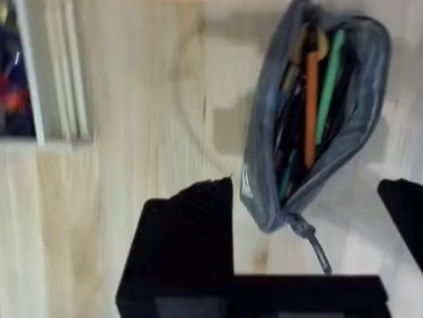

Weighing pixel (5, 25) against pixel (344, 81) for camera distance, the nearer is pixel (344, 81).
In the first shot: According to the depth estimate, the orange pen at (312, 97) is 30.7 cm from the camera.
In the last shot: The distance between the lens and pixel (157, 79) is 38.3 cm.
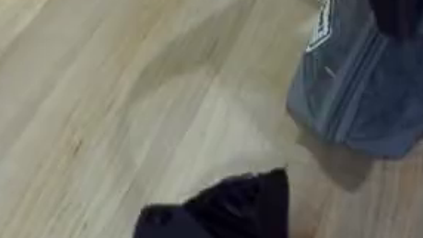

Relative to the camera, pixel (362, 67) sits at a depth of 24.2 cm.
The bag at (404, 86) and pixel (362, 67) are 3.2 cm apart.
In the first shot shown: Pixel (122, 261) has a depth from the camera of 45.0 cm.
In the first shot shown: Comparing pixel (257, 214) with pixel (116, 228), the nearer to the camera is pixel (257, 214).
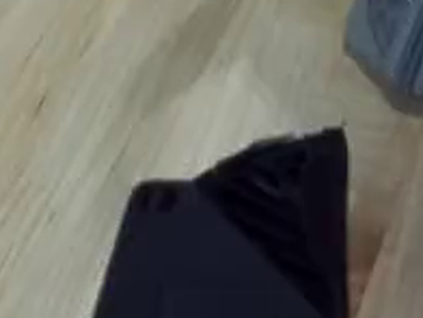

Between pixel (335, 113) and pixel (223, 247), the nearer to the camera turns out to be pixel (223, 247).
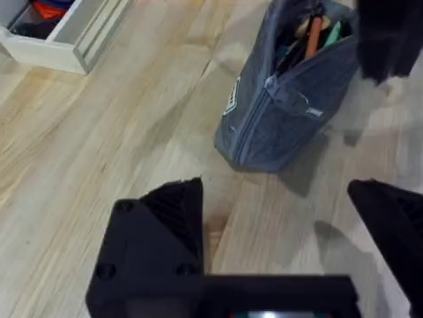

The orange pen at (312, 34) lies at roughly 35.5 cm from the camera.
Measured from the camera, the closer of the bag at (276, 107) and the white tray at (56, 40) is the bag.
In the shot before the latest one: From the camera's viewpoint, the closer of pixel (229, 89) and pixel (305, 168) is pixel (305, 168).
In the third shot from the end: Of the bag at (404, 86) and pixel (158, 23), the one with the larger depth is pixel (158, 23).
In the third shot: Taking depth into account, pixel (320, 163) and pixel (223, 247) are 3.7 cm apart.
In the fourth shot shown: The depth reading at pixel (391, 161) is 32.3 cm.
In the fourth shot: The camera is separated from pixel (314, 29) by 35.9 cm.
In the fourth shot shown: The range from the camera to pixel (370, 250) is 28.3 cm.
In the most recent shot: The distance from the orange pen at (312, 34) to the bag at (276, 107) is 13.5 cm.
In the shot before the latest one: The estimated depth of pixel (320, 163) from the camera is 18.4 cm.
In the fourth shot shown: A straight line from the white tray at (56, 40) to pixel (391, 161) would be 40.3 cm long.
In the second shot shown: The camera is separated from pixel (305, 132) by 30.8 cm.
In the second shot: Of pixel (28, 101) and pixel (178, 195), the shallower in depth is pixel (178, 195).
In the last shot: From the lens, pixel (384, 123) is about 34.4 cm away.
